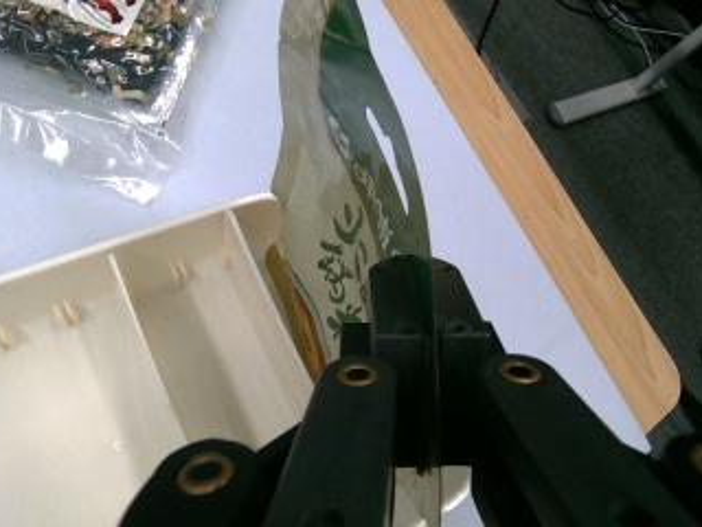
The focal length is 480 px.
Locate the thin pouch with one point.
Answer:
(345,220)

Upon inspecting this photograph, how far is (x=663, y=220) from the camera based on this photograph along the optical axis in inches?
52.43

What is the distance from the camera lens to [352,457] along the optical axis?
0.055 metres

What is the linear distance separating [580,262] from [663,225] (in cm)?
122.6

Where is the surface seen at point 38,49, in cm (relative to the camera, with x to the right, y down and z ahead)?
(-15.9, -10.9, 24.8)

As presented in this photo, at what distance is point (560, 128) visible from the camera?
1.330 m

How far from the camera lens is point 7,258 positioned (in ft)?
0.748

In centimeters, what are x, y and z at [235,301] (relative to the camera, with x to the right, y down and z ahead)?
(-5.8, 2.0, 24.6)

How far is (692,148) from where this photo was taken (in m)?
1.470

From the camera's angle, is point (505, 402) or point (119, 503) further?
point (119, 503)

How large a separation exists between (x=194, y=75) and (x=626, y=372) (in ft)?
1.136

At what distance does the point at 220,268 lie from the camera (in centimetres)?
24.7

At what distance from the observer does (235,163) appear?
27.5 centimetres

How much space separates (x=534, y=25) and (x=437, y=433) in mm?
1654

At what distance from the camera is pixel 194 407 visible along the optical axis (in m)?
0.226

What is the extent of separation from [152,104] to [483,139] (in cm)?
22.8

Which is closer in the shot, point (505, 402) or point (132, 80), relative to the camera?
point (505, 402)

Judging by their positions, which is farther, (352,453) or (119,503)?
(119,503)
